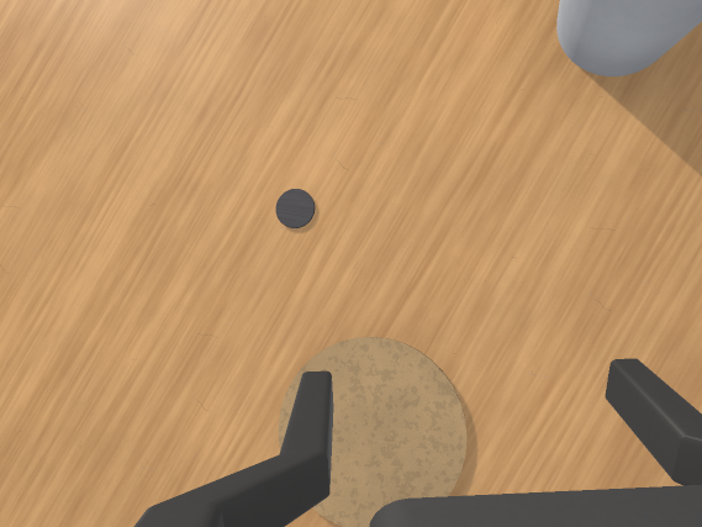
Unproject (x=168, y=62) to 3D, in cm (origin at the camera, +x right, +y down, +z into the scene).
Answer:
(-11.6, -12.8, 32.9)

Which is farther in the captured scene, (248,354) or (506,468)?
(248,354)

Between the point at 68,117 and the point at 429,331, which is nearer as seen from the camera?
the point at 429,331

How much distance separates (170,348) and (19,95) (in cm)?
20.3

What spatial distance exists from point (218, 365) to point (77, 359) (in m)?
0.09

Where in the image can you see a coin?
[295,207]

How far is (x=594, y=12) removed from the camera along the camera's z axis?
0.747ft

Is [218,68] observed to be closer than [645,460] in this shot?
No

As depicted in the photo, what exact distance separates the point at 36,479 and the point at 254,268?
186mm

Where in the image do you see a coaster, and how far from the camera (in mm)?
[385,427], 273 mm

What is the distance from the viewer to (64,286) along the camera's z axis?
32.4 cm

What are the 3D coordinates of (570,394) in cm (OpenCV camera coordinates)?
(11.5, 6.8, 26.2)

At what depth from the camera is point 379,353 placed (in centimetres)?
27.9

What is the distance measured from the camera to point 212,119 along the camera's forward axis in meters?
0.32

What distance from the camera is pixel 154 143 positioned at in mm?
324

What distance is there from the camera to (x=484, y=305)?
27.5 centimetres

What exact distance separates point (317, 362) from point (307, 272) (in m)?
0.05

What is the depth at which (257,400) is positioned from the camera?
29.2cm

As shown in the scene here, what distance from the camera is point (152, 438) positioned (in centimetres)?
30.2
